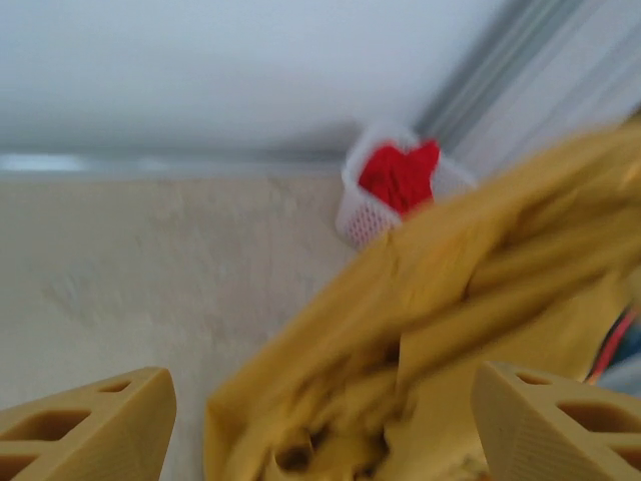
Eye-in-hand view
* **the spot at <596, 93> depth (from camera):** 61.5 cm.
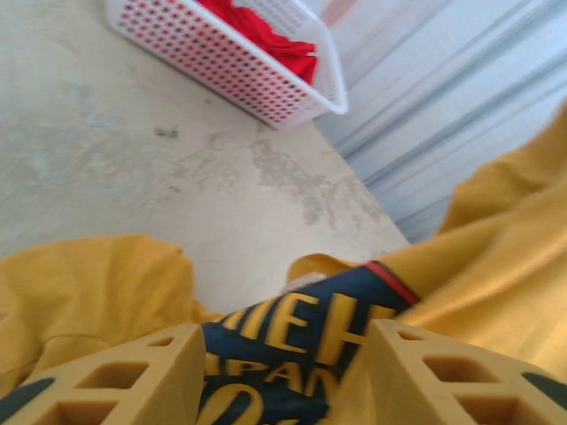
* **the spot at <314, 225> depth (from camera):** 49.4 cm.
